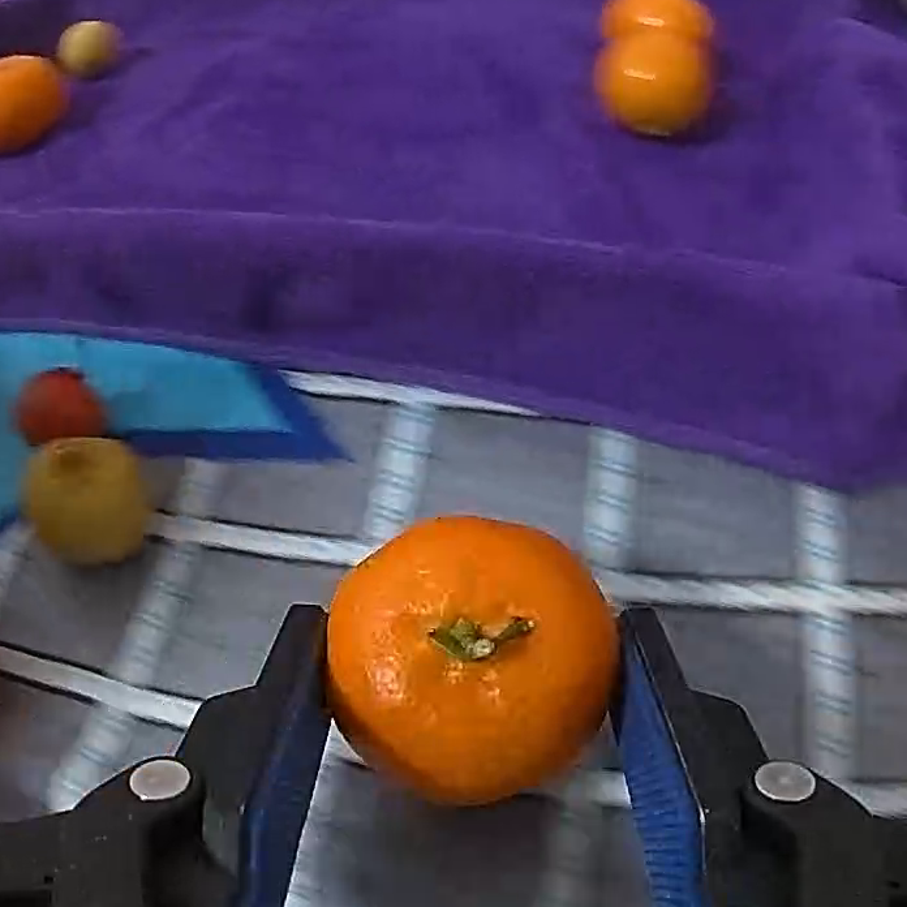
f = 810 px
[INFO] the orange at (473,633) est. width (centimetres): 3.8
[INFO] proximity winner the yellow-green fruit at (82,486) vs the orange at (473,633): orange
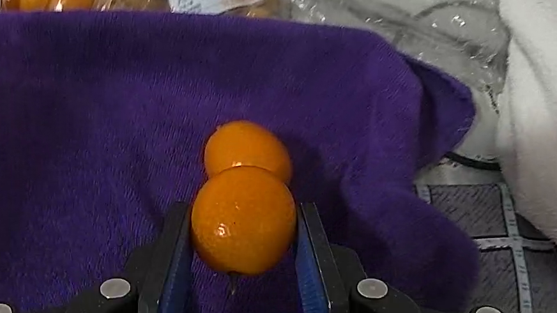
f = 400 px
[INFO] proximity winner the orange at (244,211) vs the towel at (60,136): orange
